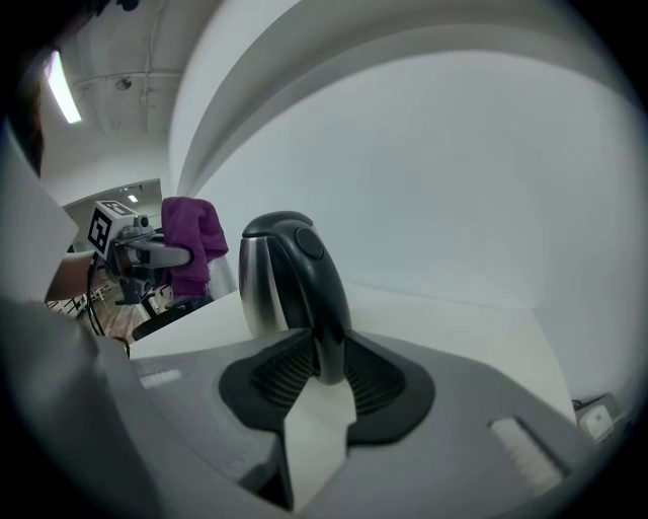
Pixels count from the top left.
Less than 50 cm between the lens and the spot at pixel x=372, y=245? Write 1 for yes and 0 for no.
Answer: 1
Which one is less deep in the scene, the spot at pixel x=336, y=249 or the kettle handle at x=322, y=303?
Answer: kettle handle at x=322, y=303
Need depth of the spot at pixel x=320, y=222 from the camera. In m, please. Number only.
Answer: 0.41
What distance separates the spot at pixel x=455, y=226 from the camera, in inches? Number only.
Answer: 9
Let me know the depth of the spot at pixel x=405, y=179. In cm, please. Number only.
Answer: 25
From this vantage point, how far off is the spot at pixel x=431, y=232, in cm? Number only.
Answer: 25
